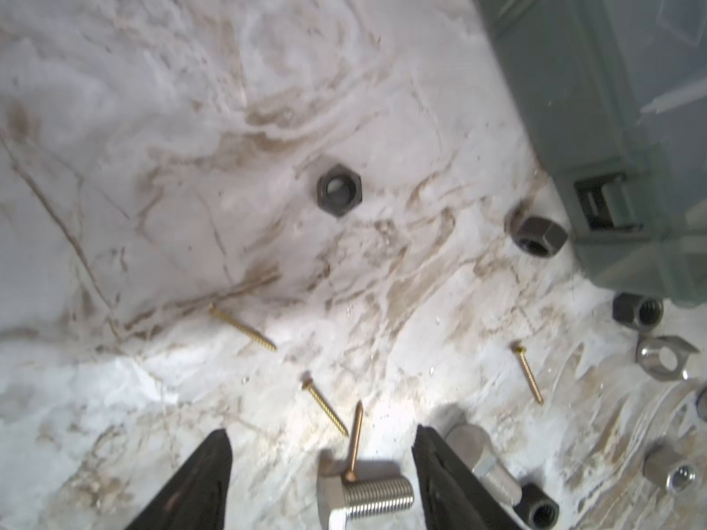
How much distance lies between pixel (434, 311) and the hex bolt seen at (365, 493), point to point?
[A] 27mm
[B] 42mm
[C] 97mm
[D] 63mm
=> [C] 97mm
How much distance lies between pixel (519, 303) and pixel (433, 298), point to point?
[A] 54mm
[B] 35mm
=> [A] 54mm
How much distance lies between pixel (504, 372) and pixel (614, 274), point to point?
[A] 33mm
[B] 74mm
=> [B] 74mm
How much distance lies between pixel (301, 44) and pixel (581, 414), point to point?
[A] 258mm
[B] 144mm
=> [A] 258mm
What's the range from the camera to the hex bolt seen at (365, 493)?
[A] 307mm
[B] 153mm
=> [B] 153mm
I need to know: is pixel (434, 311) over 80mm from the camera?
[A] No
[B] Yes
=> [B] Yes
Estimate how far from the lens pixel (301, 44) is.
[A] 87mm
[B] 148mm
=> [B] 148mm
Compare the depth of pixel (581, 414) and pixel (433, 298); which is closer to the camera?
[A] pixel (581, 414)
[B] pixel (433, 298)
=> [B] pixel (433, 298)
